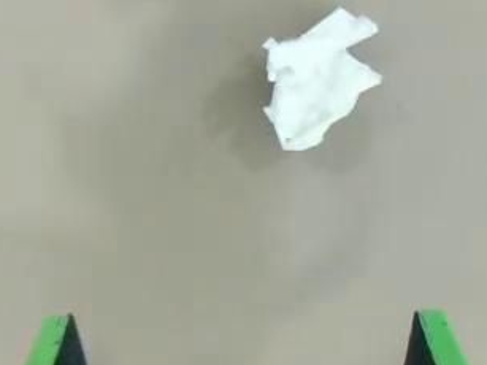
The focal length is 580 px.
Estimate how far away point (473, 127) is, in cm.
32.3
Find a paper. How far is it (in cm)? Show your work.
Pixel: (318, 80)
Endpoints: (305, 33), (342, 118)
Span in pixels = √((342 - 305)² + (118 - 33)²) = 93 px
Physical span ≈ 4.6 cm
Distance from the camera = focal length · physical span / span in pixels = 580 · 4.6 / 93 = 28.7 cm
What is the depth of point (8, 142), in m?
0.284
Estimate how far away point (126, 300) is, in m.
0.324
